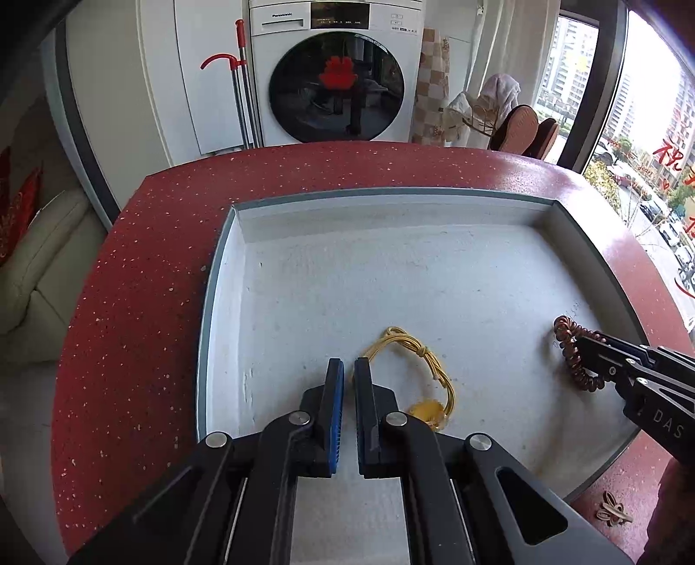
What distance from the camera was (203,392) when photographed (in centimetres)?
9.3

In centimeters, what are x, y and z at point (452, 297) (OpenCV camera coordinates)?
(6.4, 0.0, 16.0)

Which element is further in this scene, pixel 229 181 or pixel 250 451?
pixel 229 181

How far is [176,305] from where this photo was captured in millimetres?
157

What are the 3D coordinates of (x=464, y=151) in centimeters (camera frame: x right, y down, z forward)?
(15.9, -20.2, 30.7)

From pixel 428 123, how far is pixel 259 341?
1.193 meters

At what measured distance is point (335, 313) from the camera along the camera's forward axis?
0.500 ft

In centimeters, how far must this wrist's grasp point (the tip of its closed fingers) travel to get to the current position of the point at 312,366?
1.9

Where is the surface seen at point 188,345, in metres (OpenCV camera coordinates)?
(-0.099, 0.029, 0.141)

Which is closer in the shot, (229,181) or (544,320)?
(544,320)

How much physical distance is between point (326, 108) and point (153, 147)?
1.998ft

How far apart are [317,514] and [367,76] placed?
3.532 feet

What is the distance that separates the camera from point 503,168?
29.0 cm

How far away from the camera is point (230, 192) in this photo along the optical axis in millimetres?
230

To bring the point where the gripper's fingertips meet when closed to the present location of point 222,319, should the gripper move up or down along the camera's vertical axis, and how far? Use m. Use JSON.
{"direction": "up", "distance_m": 0.024}

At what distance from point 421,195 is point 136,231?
272 mm

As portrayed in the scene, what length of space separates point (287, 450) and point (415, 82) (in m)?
1.163

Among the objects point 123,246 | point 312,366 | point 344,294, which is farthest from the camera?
point 123,246

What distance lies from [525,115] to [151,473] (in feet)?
3.073

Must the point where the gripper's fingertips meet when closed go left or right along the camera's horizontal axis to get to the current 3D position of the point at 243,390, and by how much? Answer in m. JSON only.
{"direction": "left", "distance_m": 0.055}

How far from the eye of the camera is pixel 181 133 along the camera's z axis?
0.640m

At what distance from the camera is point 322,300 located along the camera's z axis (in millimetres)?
157

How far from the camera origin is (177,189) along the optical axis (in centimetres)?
24.2

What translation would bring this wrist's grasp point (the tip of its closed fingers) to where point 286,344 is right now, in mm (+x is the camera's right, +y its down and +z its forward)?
(-35, -9, 11)

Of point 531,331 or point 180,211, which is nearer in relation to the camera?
point 531,331

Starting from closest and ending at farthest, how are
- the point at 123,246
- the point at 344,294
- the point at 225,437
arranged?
1. the point at 225,437
2. the point at 344,294
3. the point at 123,246

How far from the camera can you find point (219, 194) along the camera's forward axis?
229 millimetres
